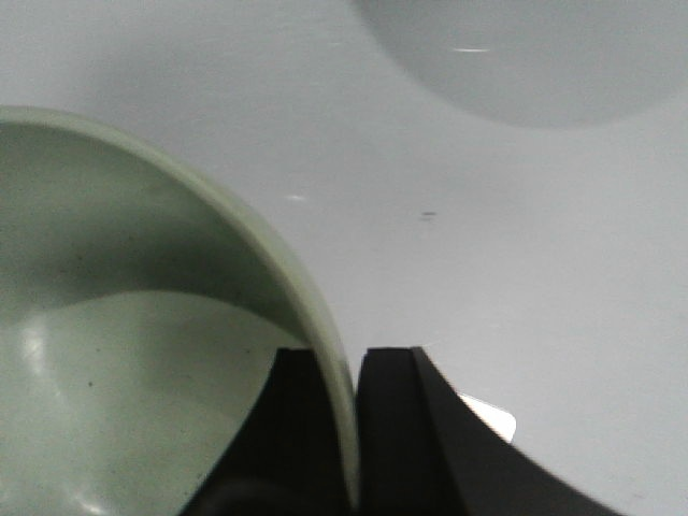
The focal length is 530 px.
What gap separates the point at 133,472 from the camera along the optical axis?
0.157 metres

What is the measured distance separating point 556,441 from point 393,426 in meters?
0.162

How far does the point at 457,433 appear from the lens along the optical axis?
84mm

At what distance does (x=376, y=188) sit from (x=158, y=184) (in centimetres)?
10.4

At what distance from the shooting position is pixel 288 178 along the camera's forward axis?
8.98 inches

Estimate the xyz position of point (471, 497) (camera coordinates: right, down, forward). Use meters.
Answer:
(0.017, 0.033, 0.070)

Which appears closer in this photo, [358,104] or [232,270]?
[232,270]

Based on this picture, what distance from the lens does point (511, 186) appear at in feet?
0.726

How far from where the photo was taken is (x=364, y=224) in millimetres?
226

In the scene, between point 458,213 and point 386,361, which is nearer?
point 386,361

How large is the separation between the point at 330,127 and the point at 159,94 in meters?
0.076

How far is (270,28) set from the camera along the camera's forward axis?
0.228 m

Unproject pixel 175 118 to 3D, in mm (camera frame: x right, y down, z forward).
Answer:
(-72, -55, 231)

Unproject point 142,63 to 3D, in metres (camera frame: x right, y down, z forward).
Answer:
(-0.086, -0.079, 0.232)

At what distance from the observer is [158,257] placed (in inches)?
6.15

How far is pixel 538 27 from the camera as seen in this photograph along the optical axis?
0.721 ft

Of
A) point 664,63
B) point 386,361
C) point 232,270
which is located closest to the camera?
point 386,361

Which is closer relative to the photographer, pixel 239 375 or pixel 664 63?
pixel 239 375

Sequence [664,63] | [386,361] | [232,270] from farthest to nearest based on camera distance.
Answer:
1. [664,63]
2. [232,270]
3. [386,361]

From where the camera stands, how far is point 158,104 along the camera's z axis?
0.232 meters

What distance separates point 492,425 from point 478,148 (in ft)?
0.380

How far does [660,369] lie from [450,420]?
0.173 meters

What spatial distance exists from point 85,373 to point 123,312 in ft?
0.070
